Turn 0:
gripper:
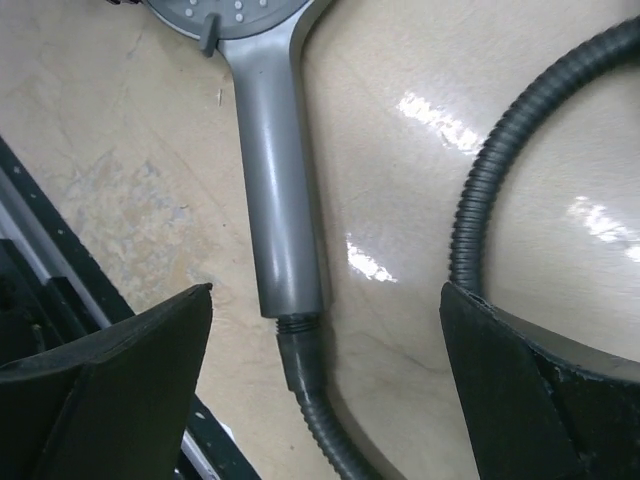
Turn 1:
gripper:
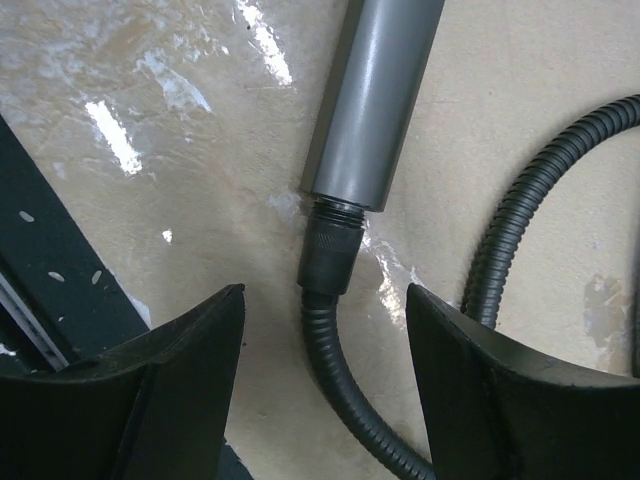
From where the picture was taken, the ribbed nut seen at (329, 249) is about 14.2 cm away.
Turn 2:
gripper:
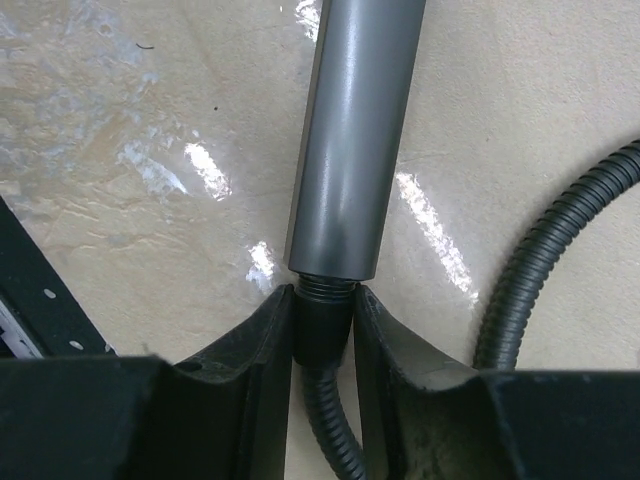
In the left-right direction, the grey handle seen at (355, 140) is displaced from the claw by 1.0 cm right.
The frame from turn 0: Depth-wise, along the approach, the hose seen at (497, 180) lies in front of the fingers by 3.0 cm.
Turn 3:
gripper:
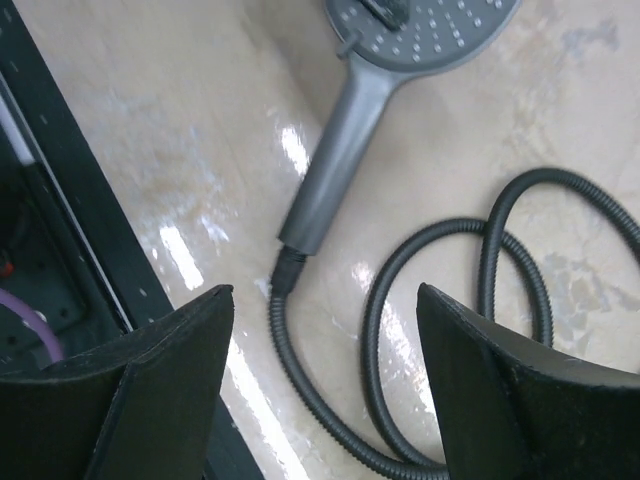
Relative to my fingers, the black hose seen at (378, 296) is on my right.
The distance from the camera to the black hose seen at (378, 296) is 30.3 cm.
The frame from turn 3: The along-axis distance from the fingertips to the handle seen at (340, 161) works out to 11.7 cm.
